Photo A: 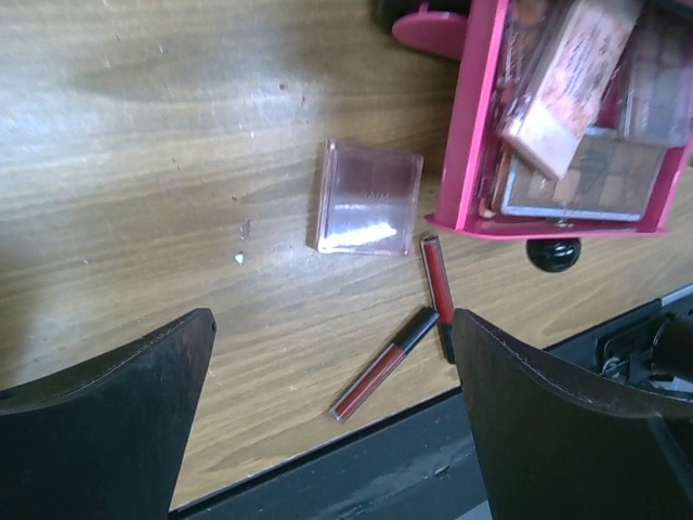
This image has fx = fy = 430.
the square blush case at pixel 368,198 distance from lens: 273 millimetres.
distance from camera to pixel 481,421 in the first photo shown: 116 millimetres.
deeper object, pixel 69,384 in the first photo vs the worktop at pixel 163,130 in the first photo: The worktop at pixel 163,130 in the first photo.
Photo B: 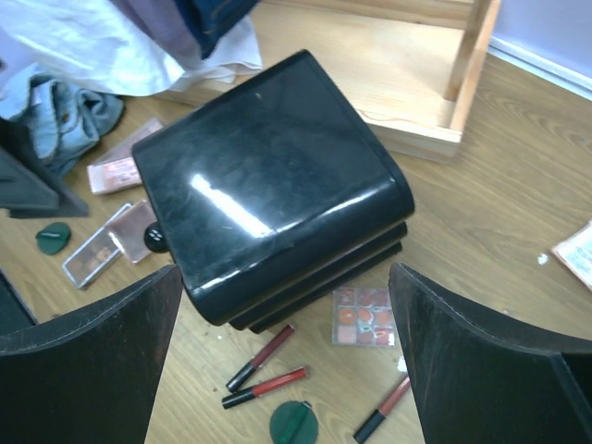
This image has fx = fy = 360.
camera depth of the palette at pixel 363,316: 416 millimetres.
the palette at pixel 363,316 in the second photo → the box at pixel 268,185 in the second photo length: 210 millimetres.
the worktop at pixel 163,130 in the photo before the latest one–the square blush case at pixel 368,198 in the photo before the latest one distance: 125 millimetres.
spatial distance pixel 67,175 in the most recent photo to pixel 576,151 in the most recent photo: 726 millimetres.
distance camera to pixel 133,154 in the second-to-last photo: 213 millimetres.
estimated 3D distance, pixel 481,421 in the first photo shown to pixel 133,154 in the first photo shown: 202 millimetres.
